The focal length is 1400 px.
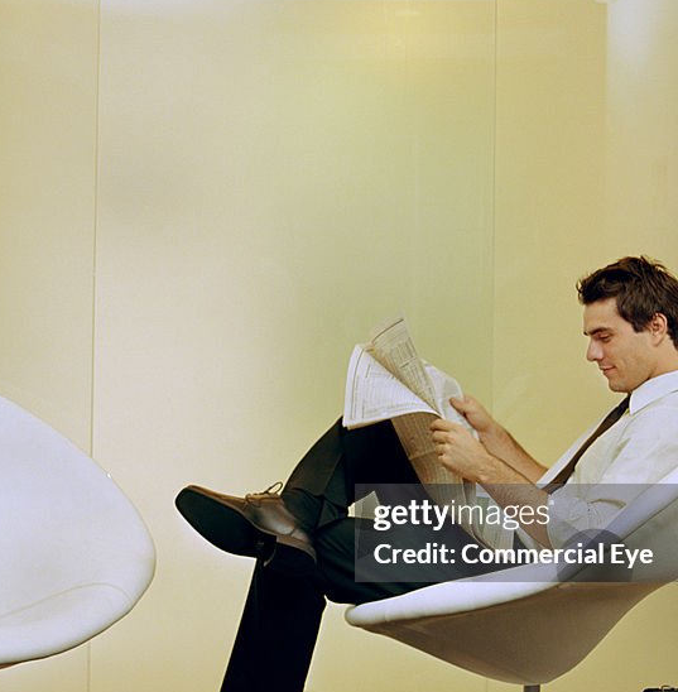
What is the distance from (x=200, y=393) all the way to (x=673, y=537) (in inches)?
53.3

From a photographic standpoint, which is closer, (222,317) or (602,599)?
(602,599)

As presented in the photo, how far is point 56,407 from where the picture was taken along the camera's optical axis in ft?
11.2

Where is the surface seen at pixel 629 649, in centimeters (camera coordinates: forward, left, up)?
(355, -72, -75)

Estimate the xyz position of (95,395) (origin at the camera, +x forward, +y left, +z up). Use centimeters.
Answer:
(344, 60, -12)

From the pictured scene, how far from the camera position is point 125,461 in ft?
11.3

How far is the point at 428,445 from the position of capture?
2.69m

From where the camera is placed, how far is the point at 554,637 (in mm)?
2547

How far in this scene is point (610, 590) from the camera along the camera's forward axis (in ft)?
8.12

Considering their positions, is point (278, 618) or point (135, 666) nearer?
point (278, 618)

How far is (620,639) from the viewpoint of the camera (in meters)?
3.55

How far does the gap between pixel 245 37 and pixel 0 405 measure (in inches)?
45.5

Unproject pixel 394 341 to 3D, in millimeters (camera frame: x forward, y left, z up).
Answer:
(2767, -109, 9)

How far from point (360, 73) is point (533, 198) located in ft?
1.73

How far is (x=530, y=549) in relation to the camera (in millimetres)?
2687

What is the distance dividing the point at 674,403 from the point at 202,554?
1.35 m

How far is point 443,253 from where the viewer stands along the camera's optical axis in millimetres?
3472

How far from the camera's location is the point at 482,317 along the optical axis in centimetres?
348

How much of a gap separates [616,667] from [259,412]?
3.58 ft

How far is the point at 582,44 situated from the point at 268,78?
0.79 metres
